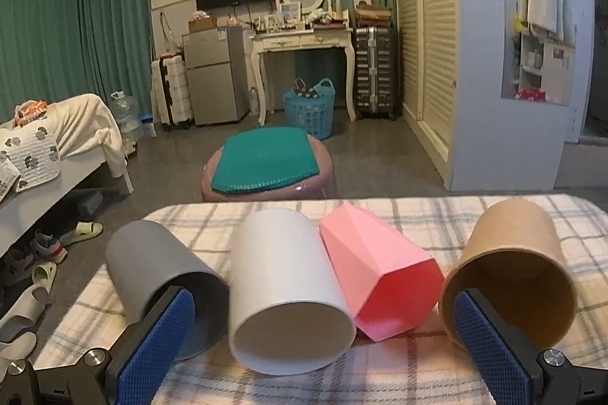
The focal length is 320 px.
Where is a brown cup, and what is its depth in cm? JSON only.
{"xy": [511, 260], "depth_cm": 21.7}
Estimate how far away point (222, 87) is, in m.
2.375
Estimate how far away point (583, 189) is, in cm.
130.0
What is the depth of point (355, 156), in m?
1.794
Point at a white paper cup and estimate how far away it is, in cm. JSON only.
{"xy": [292, 323], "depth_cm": 17.5}
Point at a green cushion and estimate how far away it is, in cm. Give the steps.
Location: (263, 159)
Endpoints: (217, 166), (313, 151)
Apparent size = √((313 − 217)² + (166 − 151)²) = 97 px
Actual size ≈ 18.7 cm
Depth = focal length × actual size / apparent size = 320 × 18.7 / 97 = 61.7 cm
